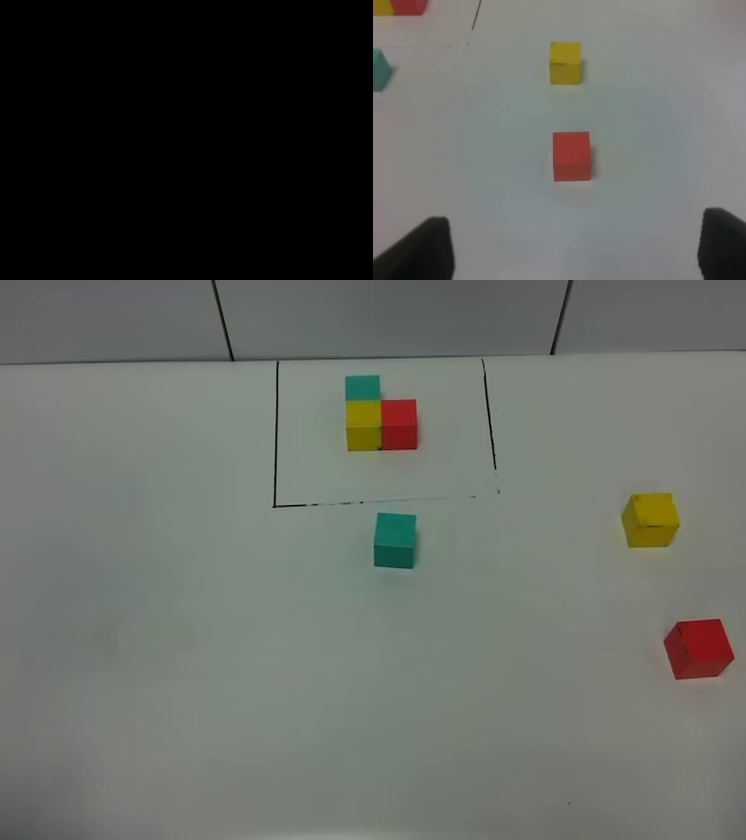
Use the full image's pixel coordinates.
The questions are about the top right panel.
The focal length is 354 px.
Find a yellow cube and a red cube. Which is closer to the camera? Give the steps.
Yellow cube: pixel (565, 62), depth ≈ 44.8 cm
Red cube: pixel (571, 155), depth ≈ 36.8 cm
Compare the depths: 36.8 < 44.8
Closer to the camera: red cube
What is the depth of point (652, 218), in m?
0.368
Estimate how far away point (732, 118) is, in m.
0.446
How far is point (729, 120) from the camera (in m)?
0.444
